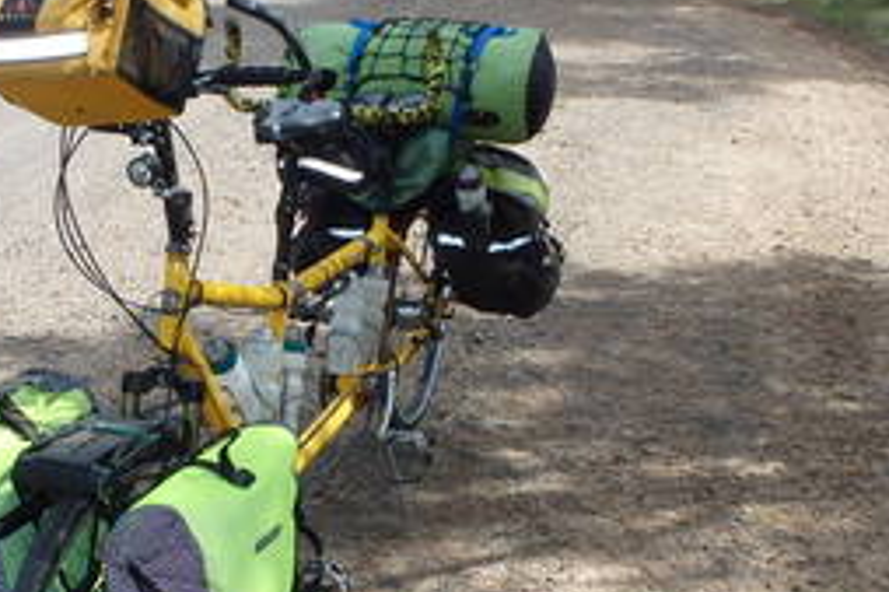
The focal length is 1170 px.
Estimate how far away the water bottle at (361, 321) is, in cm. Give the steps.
Edge pixels: (367, 270), (353, 375)
Actual span ≈ 34.1 cm
Apparent span = √((367 − 353)² + (375 − 270)²) = 106 px
Distance from the camera = focal length × actual span / apparent span = 1170 × 34.1 / 106 = 376.4 cm
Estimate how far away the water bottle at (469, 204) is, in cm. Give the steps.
Edge pixels: (467, 163), (477, 236)
Actual span ≈ 23.7 cm
Apparent span = √((477 − 467)² + (236 − 163)²) = 74 px
Distance from the camera = focal length × actual span / apparent span = 1170 × 23.7 / 74 = 374.7 cm
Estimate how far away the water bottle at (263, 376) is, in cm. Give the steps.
Edge pixels: (260, 331), (260, 422)
Actual span ≈ 24.6 cm
Apparent span = 422 − 331 = 91 px
Distance from the camera = focal length × actual span / apparent span = 1170 × 24.6 / 91 = 316.3 cm
